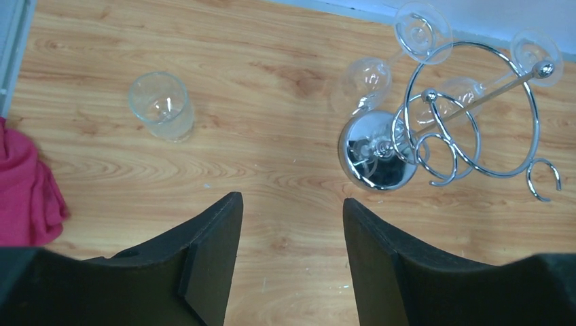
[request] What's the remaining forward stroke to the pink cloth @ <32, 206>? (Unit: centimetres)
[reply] 11.3 centimetres or so.
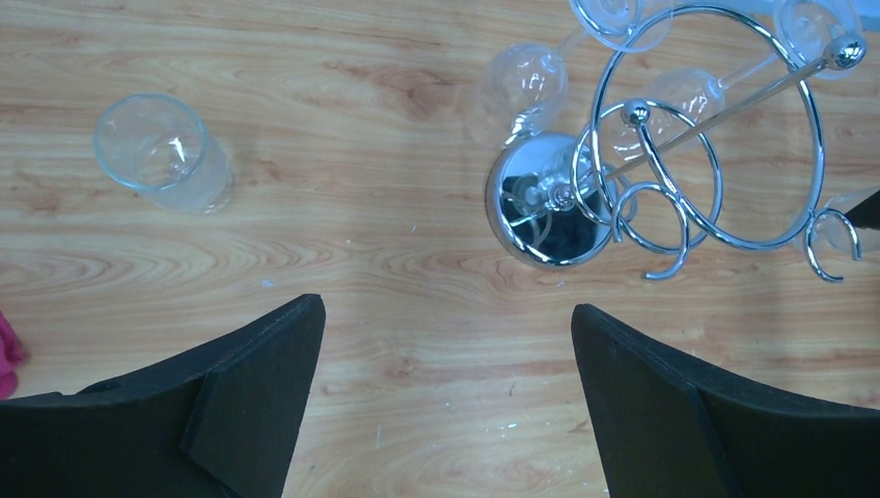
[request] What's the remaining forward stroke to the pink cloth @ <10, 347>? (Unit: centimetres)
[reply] 8.1 centimetres or so.
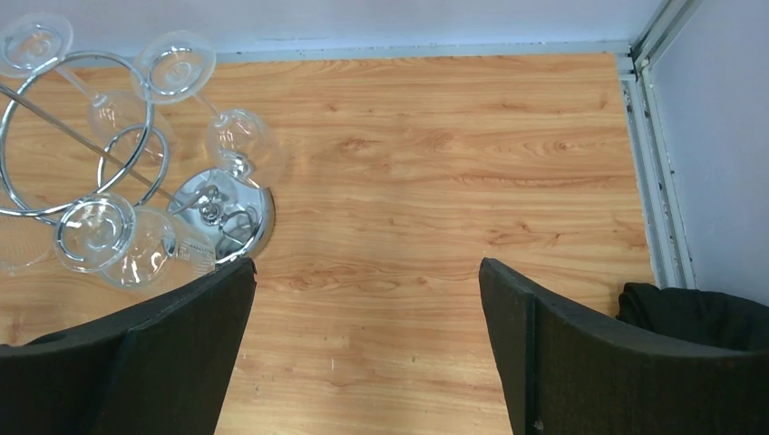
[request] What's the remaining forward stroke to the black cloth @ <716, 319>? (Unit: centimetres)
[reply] 8.0 centimetres or so.
